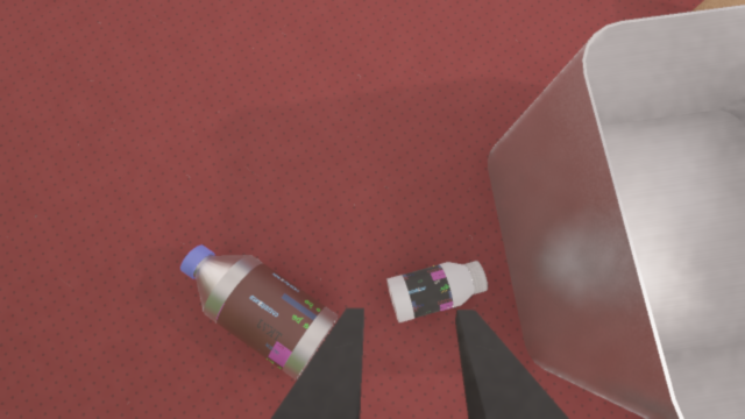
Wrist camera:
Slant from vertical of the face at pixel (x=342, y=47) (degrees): 90
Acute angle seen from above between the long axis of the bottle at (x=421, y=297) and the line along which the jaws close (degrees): 16
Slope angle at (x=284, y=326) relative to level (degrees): 7
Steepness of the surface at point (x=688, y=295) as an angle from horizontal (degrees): 0
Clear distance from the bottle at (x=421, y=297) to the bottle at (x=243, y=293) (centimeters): 5.3
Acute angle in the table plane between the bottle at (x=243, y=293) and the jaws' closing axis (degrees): 33
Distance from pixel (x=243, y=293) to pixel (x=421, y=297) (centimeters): 15.9
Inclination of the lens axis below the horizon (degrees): 79
